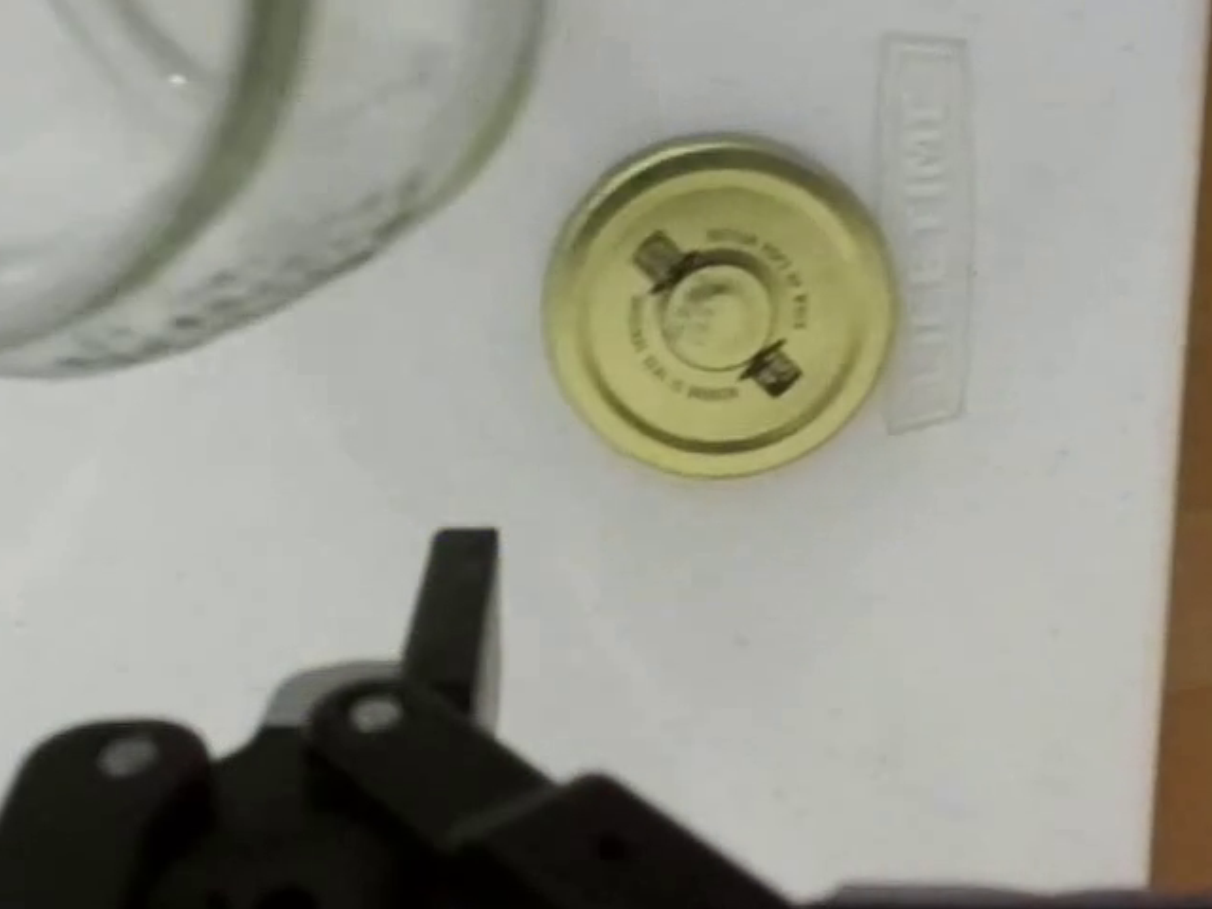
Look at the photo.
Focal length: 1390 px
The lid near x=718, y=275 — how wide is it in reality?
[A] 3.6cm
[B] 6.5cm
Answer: B
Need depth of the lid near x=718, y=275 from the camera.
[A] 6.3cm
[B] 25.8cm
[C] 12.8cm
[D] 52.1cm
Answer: B
